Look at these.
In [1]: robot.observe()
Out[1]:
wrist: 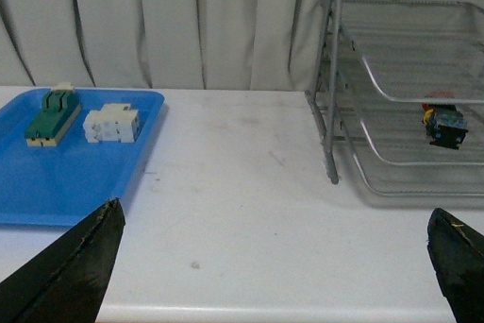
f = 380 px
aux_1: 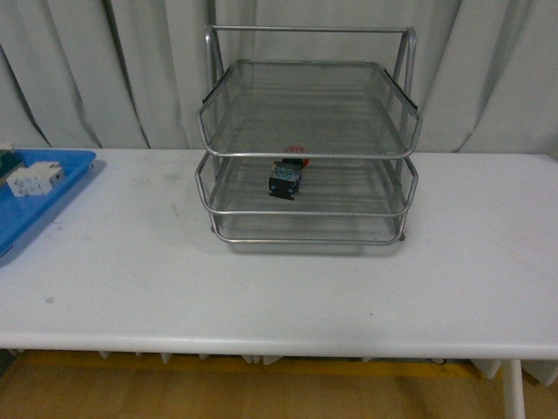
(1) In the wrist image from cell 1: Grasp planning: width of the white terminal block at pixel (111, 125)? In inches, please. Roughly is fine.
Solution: About 3 inches.
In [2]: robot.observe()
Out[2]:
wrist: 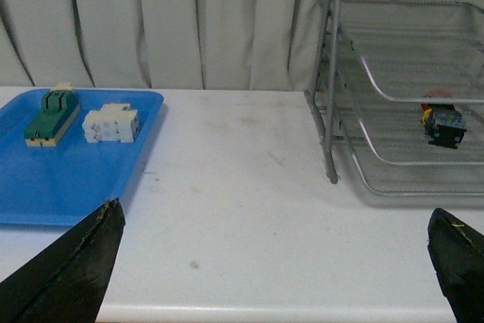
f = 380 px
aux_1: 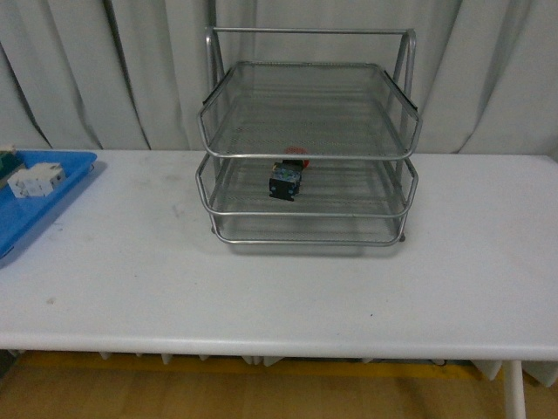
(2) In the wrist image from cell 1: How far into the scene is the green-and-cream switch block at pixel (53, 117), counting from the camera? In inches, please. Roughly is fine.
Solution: Close to 23 inches.
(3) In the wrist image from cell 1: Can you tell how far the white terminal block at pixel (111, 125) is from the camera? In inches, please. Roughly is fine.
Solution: Somewhere near 22 inches.
